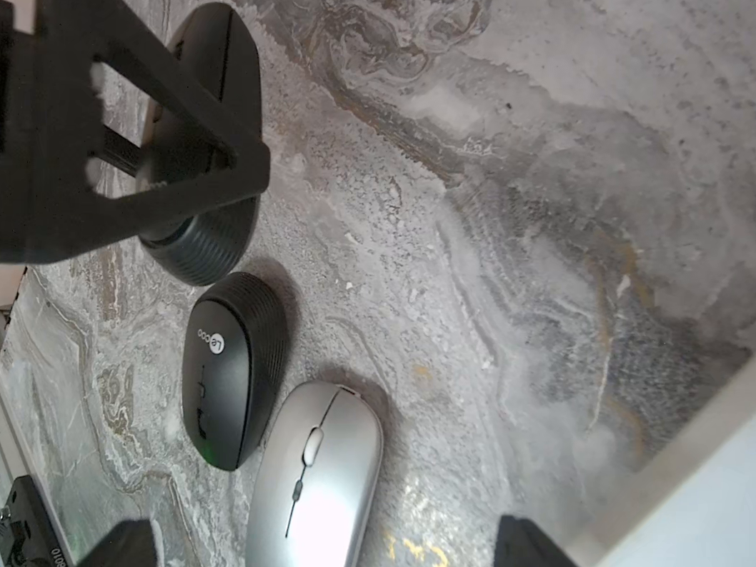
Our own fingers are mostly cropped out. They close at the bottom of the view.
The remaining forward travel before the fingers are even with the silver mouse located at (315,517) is 7 centimetres.
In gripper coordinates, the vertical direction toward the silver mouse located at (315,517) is down.
